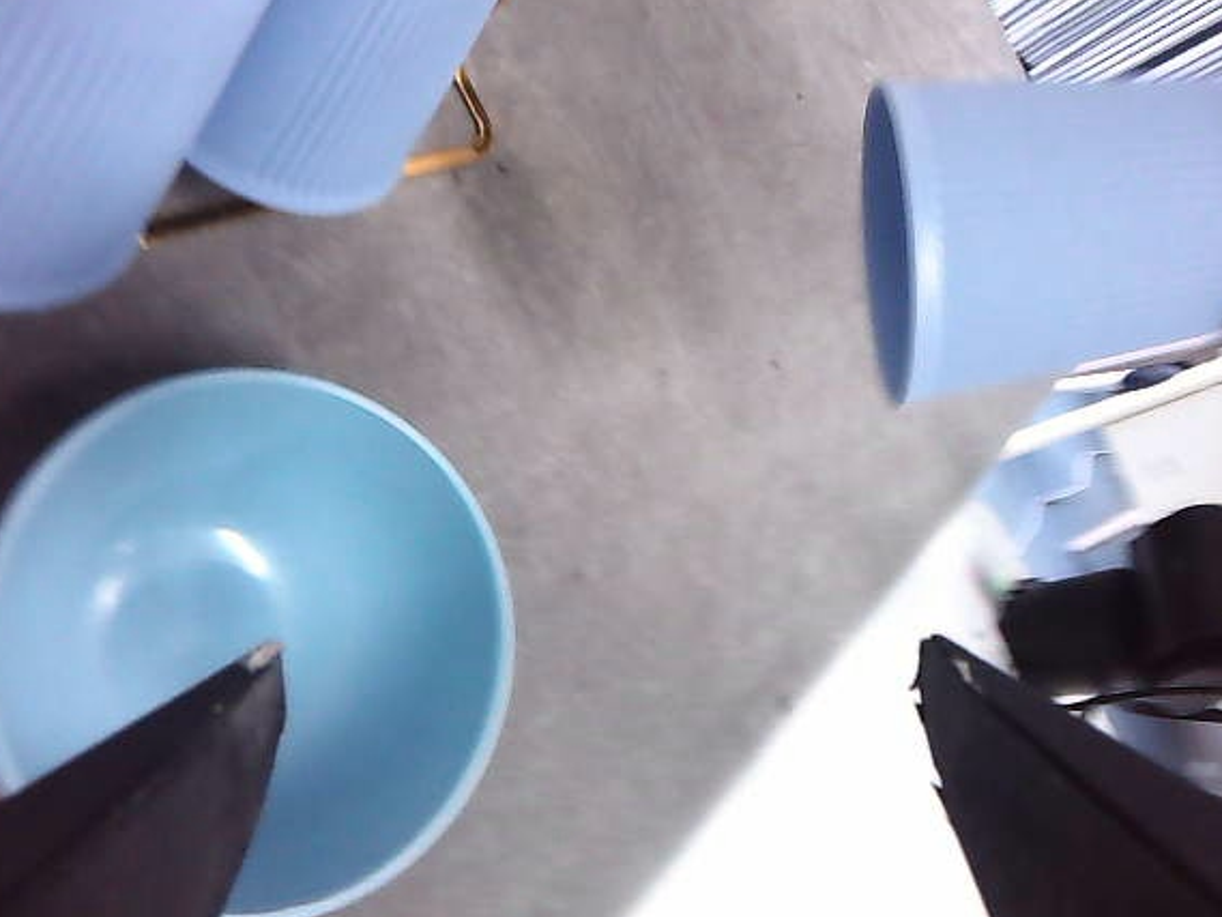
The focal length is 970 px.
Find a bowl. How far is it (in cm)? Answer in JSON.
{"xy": [222, 628], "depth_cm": 25.5}
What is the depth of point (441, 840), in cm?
28.8
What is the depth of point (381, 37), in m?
0.227
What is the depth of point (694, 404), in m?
0.423
